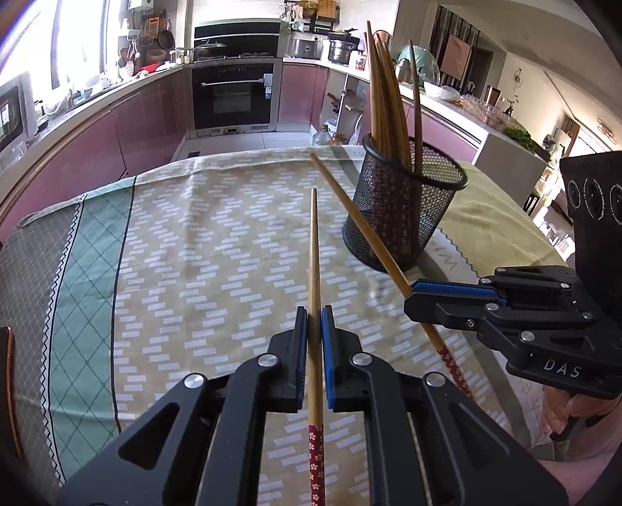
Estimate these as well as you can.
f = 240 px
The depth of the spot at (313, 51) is 176 cm.
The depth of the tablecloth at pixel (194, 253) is 19 cm.
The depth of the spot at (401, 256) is 20 cm.
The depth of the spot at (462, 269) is 22 cm.
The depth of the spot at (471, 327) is 10 cm.
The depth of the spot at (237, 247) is 21 cm.
